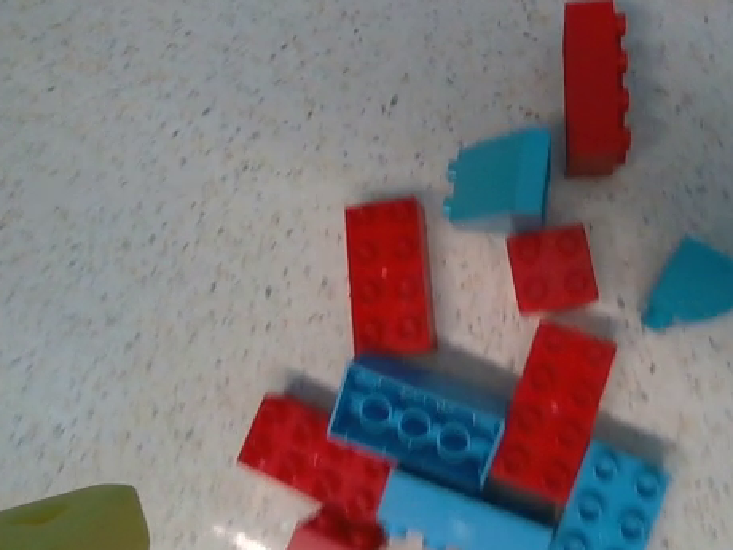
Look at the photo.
1. To pass between the long red brick at column 596, row 78 and the blue eight-stud brick at column 421, row 418 without going around either, which side of the long red brick at column 596, row 78 should the fingers skim past, right or left?
left
2. Starting a slow downward pan at the top of the picture, which would a viewer see before the other: the long red brick at column 596, row 78 or the blue eight-stud brick at column 421, row 418?
the long red brick
3. An arrow in the image starts at the blue eight-stud brick at column 421, row 418 and ends at the long red brick at column 596, row 78. Ignoring vertical movement, which way does it point, right or left?
right
4. If you rotated this photo by 180 degrees, would the long red brick at column 596, row 78 be the higher of the two, compared with the blue eight-stud brick at column 421, row 418?
no
